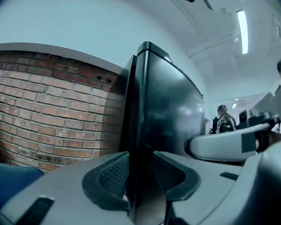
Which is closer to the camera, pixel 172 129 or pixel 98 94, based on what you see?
pixel 172 129

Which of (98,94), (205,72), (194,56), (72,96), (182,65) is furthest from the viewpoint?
(205,72)

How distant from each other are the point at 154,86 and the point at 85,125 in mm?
507

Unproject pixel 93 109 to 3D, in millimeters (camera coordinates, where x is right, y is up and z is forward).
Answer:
(-312, 23, 481)

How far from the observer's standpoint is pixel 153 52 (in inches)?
4.82

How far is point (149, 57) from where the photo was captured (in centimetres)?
11.9

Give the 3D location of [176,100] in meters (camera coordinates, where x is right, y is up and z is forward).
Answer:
(0.067, 0.022, 0.138)

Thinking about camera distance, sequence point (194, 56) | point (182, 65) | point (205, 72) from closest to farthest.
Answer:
1. point (182, 65)
2. point (194, 56)
3. point (205, 72)

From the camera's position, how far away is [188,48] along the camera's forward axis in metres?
1.41

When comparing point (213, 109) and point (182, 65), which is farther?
point (213, 109)

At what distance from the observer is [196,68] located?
180.2 cm

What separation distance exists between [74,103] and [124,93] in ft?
1.56

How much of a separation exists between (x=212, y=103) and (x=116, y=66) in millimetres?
3408

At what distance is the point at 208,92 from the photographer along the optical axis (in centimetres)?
241.9

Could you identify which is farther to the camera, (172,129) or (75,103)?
(75,103)

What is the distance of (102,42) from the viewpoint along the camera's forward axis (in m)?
0.41

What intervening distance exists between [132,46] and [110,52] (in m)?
0.24

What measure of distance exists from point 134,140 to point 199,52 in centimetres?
241.1

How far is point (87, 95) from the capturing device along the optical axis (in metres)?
0.46

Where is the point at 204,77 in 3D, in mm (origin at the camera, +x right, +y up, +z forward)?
(2417, 1332, 2353)

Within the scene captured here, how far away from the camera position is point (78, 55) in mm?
346

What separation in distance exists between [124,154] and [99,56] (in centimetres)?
55.1

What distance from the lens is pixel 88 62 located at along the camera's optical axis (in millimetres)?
423
